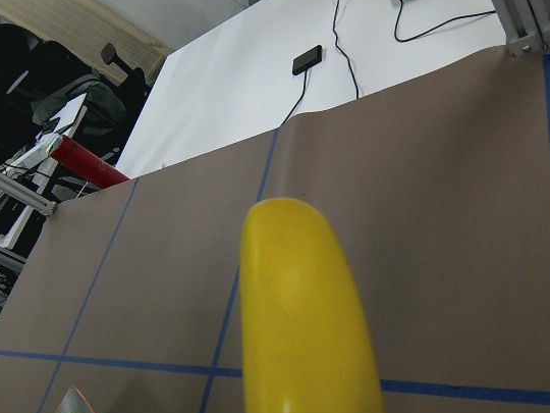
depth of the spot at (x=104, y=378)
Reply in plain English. From the lens, the spot at (x=104, y=378) is about 725 mm away.
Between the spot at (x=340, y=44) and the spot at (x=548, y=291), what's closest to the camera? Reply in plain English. Of the spot at (x=340, y=44) and the spot at (x=548, y=291), the shallower in depth is the spot at (x=548, y=291).
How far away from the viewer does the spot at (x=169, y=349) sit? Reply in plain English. Measured from the camera, the spot at (x=169, y=349) is 661 mm away.
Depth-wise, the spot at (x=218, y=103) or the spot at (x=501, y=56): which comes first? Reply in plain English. Comparing how far the spot at (x=218, y=103) and the spot at (x=501, y=56) are from the camera, the nearer is the spot at (x=501, y=56).
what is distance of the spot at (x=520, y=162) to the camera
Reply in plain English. The camera sees the spot at (x=520, y=162) at a depth of 468 mm.
